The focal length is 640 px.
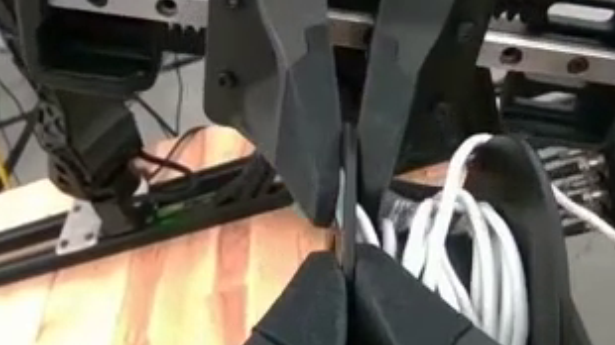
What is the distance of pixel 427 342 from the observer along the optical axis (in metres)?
0.071

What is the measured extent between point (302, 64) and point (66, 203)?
0.658 meters

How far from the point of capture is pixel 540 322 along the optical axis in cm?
13.2

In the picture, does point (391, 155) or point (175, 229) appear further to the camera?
point (175, 229)

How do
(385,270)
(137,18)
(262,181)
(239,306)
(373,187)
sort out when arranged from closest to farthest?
1. (385,270)
2. (373,187)
3. (137,18)
4. (239,306)
5. (262,181)

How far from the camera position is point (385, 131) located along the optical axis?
161 millimetres

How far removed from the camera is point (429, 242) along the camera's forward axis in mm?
140

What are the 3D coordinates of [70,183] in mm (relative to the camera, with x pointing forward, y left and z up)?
(610, 229, -10)

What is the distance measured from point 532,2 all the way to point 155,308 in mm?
475

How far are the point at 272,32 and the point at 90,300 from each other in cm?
53.0

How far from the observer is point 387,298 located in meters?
0.083

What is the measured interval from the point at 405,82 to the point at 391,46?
0.036ft

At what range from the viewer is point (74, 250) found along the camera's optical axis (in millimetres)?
664

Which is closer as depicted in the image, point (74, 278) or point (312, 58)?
point (312, 58)

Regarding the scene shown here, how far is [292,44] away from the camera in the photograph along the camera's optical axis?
164mm

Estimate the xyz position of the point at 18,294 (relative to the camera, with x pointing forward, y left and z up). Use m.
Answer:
(0.672, 0.308, -0.130)

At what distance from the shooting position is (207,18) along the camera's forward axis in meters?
0.178

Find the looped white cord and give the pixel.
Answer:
(471, 252)
